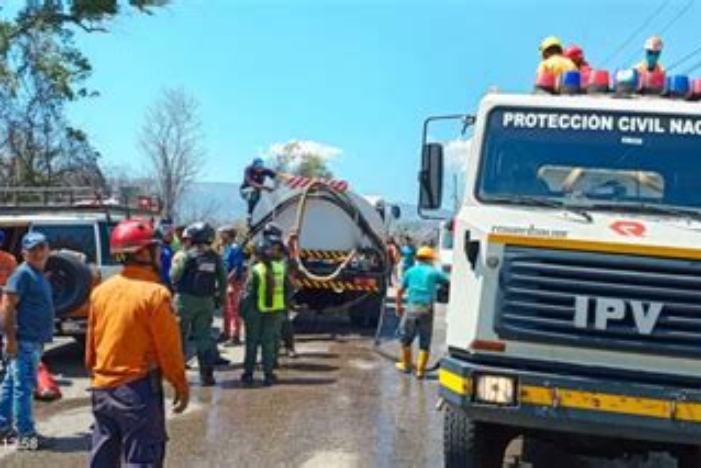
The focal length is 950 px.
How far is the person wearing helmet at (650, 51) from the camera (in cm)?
714.1
